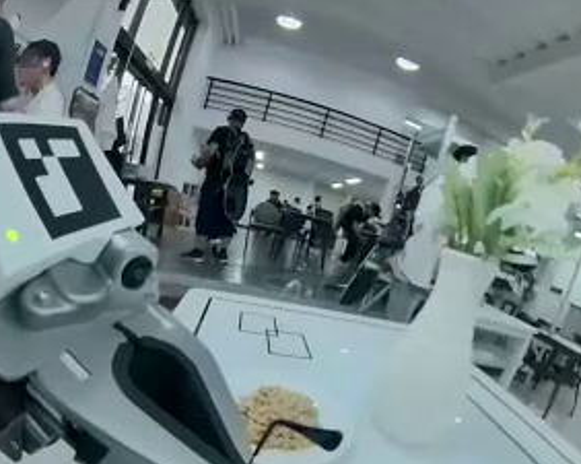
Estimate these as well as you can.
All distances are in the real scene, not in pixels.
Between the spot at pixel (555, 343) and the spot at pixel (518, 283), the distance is 0.7 meters.
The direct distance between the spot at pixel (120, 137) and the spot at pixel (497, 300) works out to 3.9 meters.
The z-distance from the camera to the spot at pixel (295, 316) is 0.6 meters.
